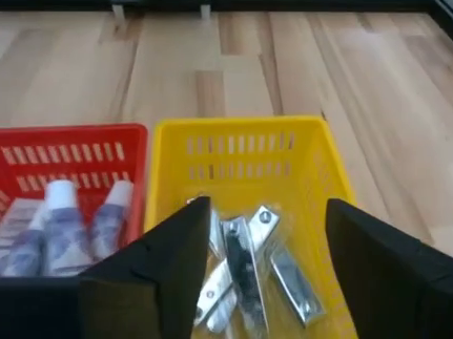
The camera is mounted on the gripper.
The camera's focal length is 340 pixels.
the red bin @ column 47, row 132 lateral side vs the fingertips:
left
the yellow bin @ column 238, row 125 sideways correction:
1.4 centimetres to the left
the yellow bin @ column 238, row 125 offset from fingertips along pointing direction:
12.3 centimetres
